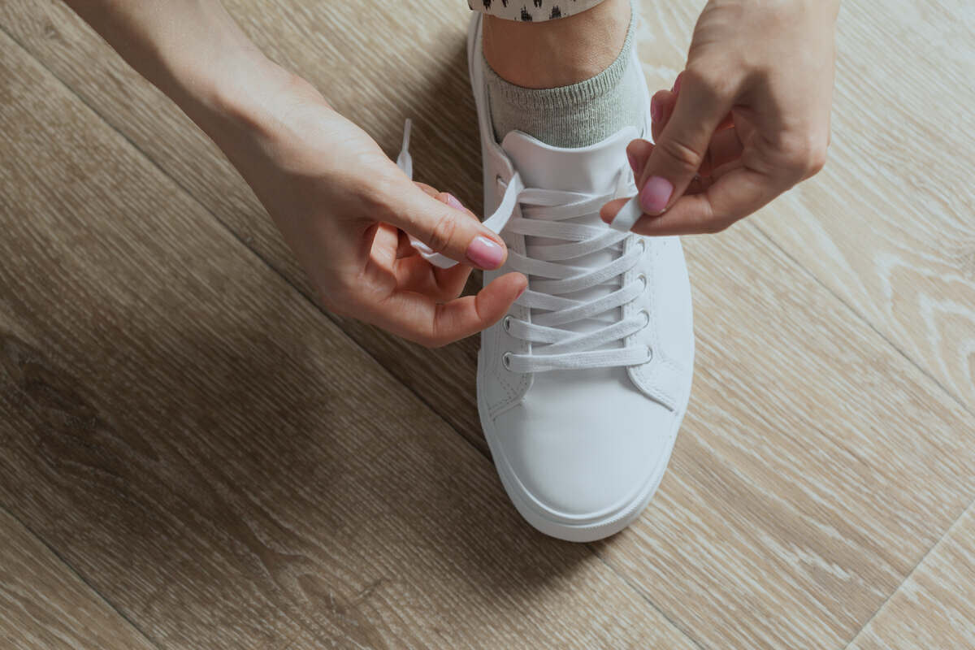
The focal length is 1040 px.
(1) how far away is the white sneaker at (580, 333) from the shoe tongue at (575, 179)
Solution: ~7.6 centimetres
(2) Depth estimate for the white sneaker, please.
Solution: ~50.3 centimetres
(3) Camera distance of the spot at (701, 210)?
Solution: ~40.2 centimetres
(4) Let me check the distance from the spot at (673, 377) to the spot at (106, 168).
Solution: ~31.2 centimetres
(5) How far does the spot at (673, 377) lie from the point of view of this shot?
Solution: ~51.5 centimetres
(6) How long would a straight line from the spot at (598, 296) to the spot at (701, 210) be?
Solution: ~11.0 centimetres
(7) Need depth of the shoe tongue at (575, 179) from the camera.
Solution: ~47.5 centimetres
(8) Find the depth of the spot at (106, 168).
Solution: ~54.6 centimetres
